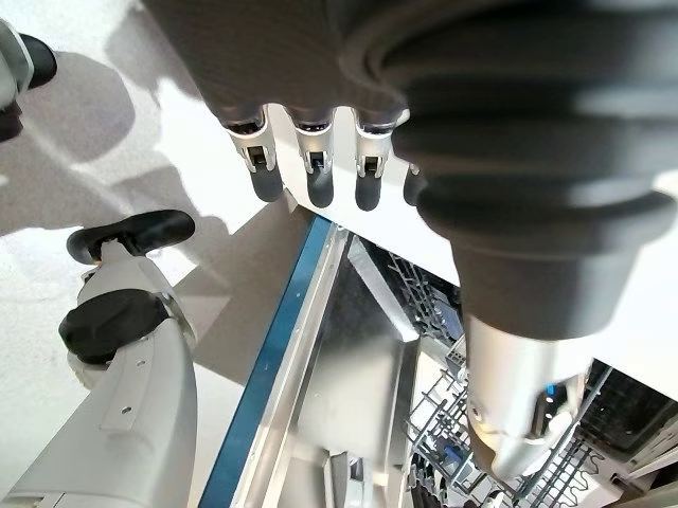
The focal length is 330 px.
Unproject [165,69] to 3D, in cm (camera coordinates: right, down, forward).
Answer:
(-31.8, -36.5, 59.2)

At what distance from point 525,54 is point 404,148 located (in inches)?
1.09

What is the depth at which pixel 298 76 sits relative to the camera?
0.257 ft

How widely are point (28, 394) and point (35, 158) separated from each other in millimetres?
432

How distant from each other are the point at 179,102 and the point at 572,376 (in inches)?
28.77

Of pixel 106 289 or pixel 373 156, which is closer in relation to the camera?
pixel 373 156

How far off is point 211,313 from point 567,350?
2.570ft

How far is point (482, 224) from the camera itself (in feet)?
0.218

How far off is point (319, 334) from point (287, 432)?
14.9cm

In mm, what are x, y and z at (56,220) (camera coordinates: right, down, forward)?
(-492, -94, 571)

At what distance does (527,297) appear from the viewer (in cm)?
7.5

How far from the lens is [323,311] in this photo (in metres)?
0.594

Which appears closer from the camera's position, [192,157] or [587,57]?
[587,57]

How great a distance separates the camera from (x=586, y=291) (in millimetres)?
70

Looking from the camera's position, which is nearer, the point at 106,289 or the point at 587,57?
the point at 587,57

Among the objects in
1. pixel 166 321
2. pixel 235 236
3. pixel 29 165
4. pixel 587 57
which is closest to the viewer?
pixel 587 57

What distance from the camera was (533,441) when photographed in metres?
0.115

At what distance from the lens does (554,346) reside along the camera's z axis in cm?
8.3

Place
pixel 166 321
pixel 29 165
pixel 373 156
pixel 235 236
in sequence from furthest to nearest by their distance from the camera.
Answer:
pixel 235 236, pixel 29 165, pixel 166 321, pixel 373 156

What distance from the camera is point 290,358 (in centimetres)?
53.2

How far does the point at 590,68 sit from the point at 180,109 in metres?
0.727

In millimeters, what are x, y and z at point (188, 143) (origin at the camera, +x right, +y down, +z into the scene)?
(-305, -255, 647)

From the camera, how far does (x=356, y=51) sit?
2.46 inches
